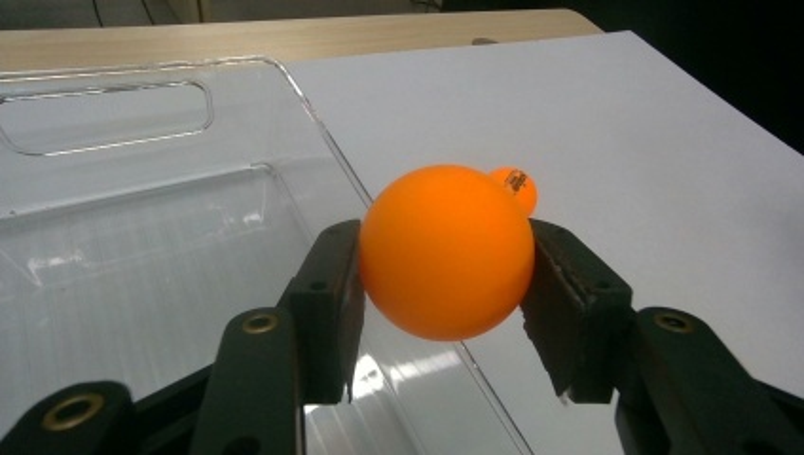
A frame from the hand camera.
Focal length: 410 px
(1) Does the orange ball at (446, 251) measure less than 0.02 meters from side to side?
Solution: No.
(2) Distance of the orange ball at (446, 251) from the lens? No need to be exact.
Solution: 7 centimeters.
